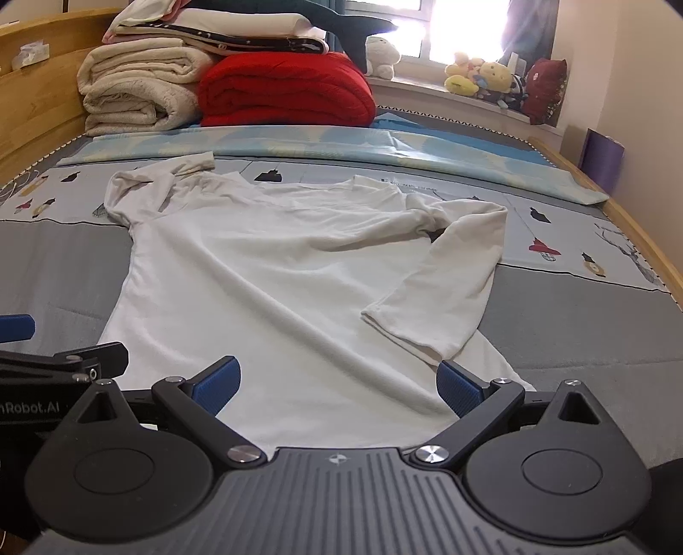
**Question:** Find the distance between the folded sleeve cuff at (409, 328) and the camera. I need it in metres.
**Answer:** Approximately 0.330 metres

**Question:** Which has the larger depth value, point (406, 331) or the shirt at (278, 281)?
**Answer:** The shirt at (278, 281)

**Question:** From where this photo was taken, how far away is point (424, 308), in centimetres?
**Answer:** Approximately 35.6 centimetres

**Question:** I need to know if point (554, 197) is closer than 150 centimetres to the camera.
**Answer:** Yes

